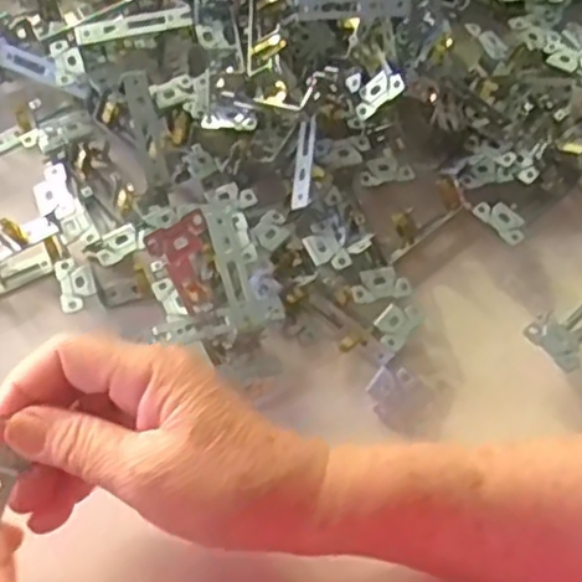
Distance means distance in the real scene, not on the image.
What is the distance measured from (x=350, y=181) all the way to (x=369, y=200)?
0.056 ft

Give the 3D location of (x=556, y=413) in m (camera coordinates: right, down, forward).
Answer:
(0.142, 0.066, 0.436)

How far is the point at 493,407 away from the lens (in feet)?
1.420

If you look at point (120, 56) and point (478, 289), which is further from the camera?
point (120, 56)

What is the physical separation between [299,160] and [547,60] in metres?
0.192

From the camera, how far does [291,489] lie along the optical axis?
12.24 inches

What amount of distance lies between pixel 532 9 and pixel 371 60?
14.6cm

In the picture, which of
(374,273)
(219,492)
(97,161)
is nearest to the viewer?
(219,492)

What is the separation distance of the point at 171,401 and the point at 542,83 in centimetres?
34.8

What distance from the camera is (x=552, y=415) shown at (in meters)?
0.435

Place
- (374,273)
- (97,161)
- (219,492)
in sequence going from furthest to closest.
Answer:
(97,161), (374,273), (219,492)

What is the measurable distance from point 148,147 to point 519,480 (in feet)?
0.895

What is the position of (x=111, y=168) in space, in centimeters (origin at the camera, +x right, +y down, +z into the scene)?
(-10.9, -7.5, 49.5)

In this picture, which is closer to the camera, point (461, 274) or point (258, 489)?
point (258, 489)

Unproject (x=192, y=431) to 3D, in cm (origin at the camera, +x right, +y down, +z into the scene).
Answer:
(-3.8, 5.4, 31.2)

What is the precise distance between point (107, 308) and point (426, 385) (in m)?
0.180

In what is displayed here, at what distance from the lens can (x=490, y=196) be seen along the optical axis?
48.1cm

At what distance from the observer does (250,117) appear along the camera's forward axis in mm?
483

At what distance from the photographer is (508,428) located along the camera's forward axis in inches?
16.79

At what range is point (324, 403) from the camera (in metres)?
0.431

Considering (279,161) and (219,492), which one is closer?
(219,492)

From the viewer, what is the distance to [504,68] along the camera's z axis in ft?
1.711

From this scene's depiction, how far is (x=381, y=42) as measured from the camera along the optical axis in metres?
0.503
